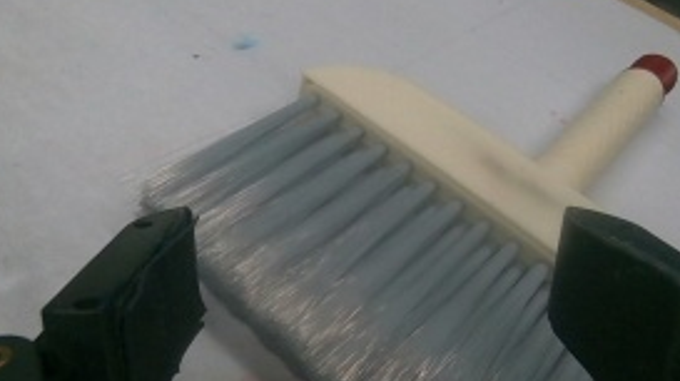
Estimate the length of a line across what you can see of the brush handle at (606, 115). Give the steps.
Actual size ≈ 2.0 cm
Edge pixels: (593, 103), (631, 138)
Size in pixels = sqrt((631 - 593)^2 + (138 - 103)^2) = 52 px
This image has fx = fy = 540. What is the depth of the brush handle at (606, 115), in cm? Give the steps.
Distance from the camera = focal length * actual size / size in pixels = 540 * 2.0 / 52 = 20.8 cm
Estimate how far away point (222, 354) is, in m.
0.129
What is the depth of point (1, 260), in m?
0.132
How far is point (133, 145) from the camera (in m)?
0.168
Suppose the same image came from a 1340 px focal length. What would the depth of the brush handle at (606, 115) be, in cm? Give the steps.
Distance from the camera = focal length * actual size / size in pixels = 1340 * 2.0 / 52 = 51.5 cm
